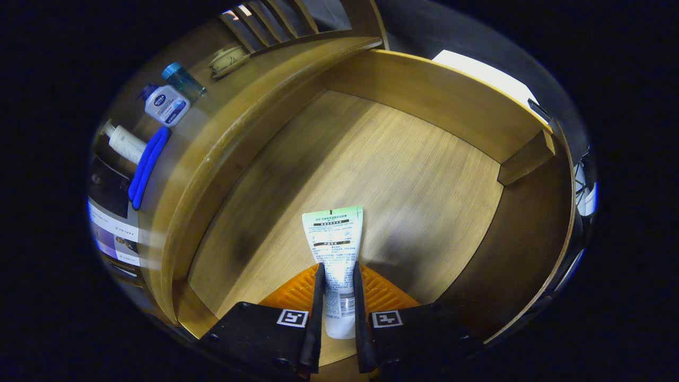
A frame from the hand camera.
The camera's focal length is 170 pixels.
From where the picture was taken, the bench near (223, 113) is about 0.09 m away.
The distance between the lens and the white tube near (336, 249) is 0.14 m.
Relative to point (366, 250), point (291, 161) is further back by 0.05 m.
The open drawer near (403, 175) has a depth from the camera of 0.17 m.
